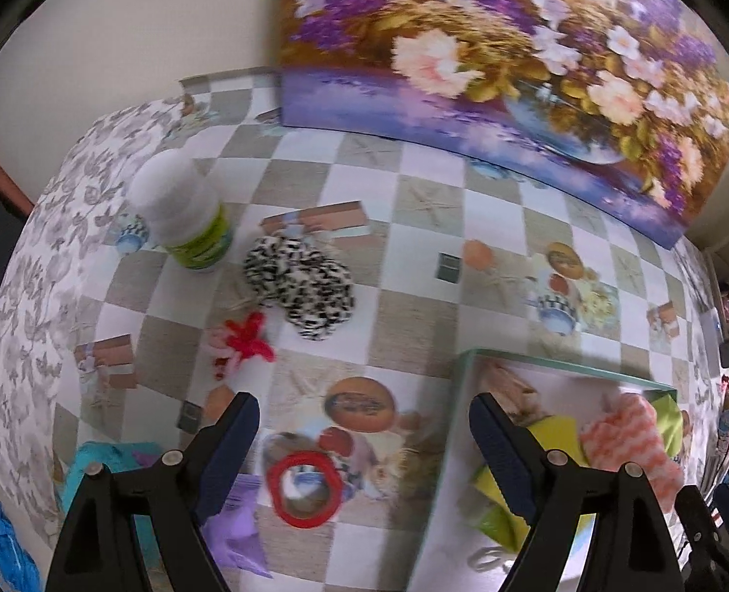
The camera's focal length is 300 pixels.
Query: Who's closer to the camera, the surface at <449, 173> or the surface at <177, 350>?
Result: surface at <177, 350>
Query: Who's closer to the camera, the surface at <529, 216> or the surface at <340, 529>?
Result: surface at <340, 529>
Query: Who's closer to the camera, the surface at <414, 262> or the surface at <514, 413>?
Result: surface at <514, 413>
